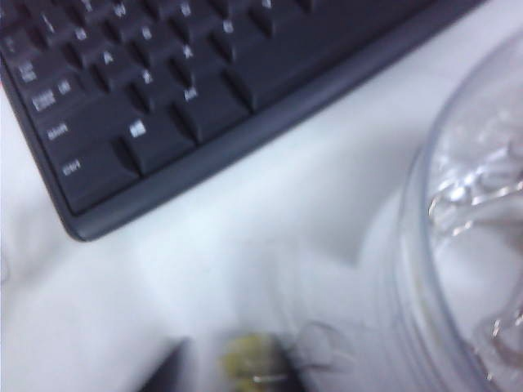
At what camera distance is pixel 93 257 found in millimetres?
147

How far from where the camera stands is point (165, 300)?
134 millimetres

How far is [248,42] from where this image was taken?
0.15 m

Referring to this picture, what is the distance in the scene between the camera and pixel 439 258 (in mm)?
121

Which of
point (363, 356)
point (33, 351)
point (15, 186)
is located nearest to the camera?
point (363, 356)

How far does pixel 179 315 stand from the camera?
131 millimetres

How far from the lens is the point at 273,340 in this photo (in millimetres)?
121

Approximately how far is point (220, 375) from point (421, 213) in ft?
0.28

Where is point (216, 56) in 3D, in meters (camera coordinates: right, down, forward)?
(-0.021, -0.055, 0.147)

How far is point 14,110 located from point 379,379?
174mm

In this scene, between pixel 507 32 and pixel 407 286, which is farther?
pixel 507 32

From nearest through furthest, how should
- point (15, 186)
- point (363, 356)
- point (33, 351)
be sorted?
1. point (363, 356)
2. point (33, 351)
3. point (15, 186)

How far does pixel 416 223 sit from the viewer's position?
12.7cm

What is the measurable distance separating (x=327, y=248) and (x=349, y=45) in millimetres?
78

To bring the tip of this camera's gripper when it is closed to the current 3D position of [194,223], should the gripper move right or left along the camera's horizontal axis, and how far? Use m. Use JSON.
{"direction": "left", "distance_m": 0.020}

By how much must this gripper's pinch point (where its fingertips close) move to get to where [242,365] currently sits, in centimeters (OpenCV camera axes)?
(0.1, 1.6, 2.5)

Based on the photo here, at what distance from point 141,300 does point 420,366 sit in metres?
0.10

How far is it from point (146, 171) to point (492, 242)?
12.1 cm

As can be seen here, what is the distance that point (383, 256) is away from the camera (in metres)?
0.12

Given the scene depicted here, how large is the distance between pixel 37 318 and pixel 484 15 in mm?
218

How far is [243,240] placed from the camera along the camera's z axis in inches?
5.42

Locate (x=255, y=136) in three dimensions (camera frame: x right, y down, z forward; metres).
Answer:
(-0.005, -0.023, 0.142)

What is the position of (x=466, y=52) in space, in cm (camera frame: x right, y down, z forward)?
(8.1, -5.9, 15.2)

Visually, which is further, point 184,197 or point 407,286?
point 184,197

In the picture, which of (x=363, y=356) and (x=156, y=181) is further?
(x=156, y=181)

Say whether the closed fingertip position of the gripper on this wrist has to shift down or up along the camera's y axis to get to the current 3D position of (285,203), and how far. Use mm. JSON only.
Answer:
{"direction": "up", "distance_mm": 35}

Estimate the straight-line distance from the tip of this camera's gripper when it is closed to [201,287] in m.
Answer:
0.04
